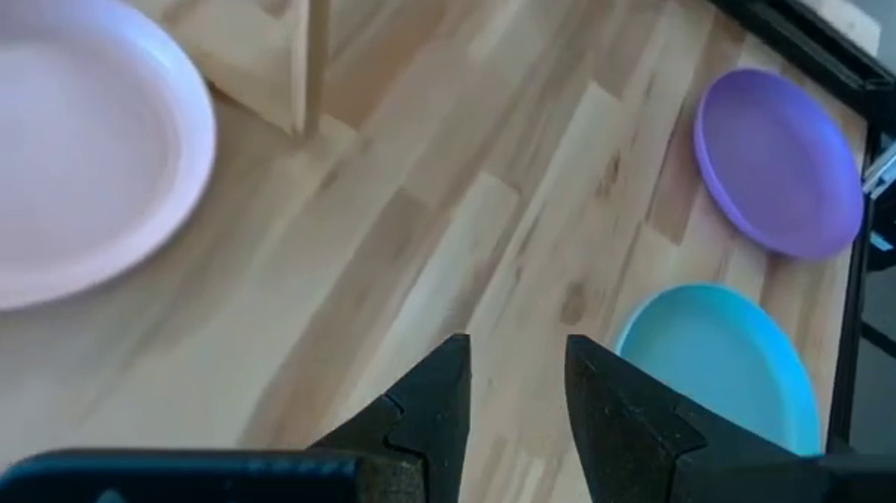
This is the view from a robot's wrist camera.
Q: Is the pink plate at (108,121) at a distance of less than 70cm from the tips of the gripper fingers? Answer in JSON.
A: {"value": true}
